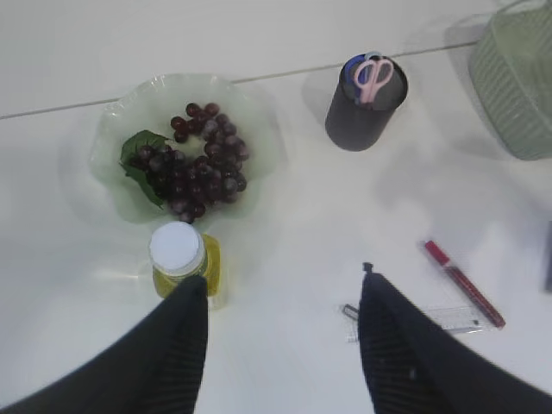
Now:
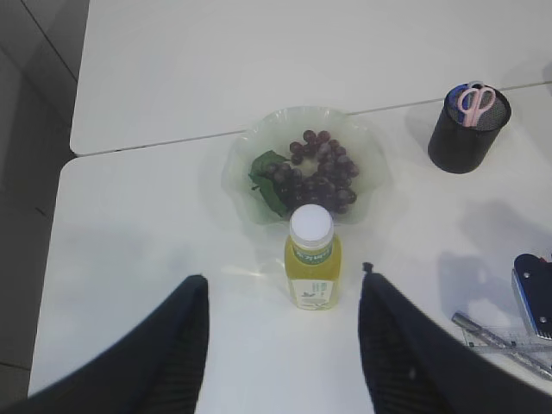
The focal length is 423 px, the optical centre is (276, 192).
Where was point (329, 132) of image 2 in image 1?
[217, 104]
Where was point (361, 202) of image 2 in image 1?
[252, 189]
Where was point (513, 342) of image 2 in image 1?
hidden
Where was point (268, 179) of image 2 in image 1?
[140, 169]
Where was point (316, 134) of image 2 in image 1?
[202, 107]
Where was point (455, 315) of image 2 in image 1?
[346, 307]
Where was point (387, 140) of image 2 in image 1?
[283, 112]
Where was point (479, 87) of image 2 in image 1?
[377, 59]
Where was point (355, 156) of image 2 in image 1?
[247, 134]
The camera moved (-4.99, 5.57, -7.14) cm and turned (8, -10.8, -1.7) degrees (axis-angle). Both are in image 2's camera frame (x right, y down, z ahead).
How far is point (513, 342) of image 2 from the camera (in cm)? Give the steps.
Match in image 1: hidden, so can't triangulate
Depth by eye: about 50.8 cm
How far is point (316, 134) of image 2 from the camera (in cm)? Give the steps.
Match in image 1: (202, 107)
Lens distortion: small
Corrected for the turn = (202, 107) rotated by (-8, 10.8, 1.7) degrees = (285, 167)
Disparity in y = 167 - 134 = 33 px
Pixels from centre = 167 - 192 = -25 px
Depth = (focal length * move down - pixels from centre * move ahead) / disparity = (423 * 5.57 - (-25) * (-7.14)) / 33 = (2356.11 - 178.5) / 33 = 2177.61 / 33 = 66.0 cm
